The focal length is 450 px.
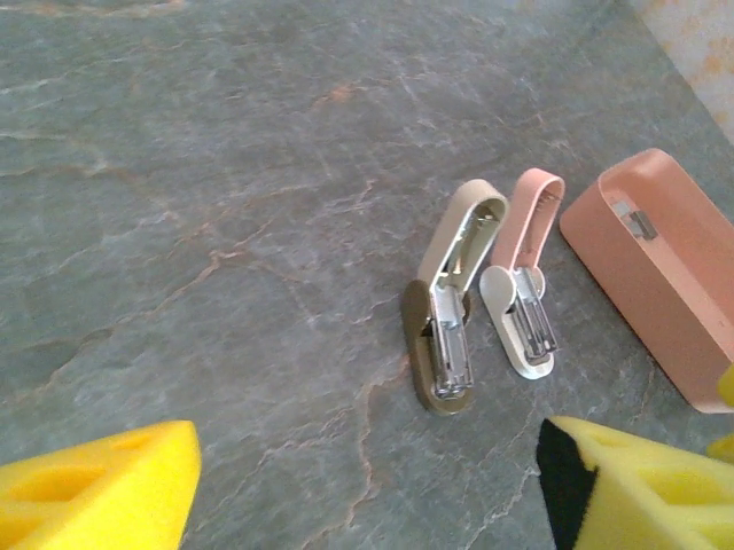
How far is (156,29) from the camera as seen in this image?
0.256 m

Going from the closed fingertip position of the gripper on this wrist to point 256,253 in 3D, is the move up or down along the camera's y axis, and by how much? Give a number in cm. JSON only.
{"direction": "up", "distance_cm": 4.5}

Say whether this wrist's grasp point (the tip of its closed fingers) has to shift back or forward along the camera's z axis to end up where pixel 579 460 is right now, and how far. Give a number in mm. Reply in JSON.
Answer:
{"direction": "back", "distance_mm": 18}

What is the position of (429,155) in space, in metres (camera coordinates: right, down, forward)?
(0.046, -0.082, 0.307)

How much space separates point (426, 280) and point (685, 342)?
7.40 inches

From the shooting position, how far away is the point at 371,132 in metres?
0.293

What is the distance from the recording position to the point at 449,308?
22.6 centimetres

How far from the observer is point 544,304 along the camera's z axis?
11.28 inches

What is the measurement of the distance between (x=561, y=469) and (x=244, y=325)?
0.485 ft

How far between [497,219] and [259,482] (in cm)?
14.9

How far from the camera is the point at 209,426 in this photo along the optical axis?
0.577ft

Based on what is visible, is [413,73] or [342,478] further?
[413,73]

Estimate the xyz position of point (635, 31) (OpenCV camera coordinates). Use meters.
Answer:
(0.378, -0.337, 0.616)

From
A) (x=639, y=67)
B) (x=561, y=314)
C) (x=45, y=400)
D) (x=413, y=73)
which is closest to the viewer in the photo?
(x=45, y=400)

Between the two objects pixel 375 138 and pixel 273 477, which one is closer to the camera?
pixel 273 477

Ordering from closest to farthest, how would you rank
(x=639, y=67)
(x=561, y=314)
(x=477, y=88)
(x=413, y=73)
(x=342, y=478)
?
(x=342, y=478), (x=561, y=314), (x=413, y=73), (x=477, y=88), (x=639, y=67)

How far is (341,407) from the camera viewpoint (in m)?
0.201

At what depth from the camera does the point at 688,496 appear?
69 millimetres

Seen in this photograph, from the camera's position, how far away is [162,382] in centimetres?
17.6

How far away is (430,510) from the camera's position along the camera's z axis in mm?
197

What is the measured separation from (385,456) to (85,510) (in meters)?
0.155

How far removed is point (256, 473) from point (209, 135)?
6.67 inches

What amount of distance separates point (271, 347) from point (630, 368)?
237 mm

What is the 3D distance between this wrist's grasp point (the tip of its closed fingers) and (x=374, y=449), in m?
0.114

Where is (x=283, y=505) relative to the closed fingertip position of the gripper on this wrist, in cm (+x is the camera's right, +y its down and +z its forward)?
(-3.1, 5.4, 8.0)

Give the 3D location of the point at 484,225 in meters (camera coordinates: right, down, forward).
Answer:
(0.056, -0.023, 0.205)

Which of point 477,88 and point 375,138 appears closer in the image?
point 375,138
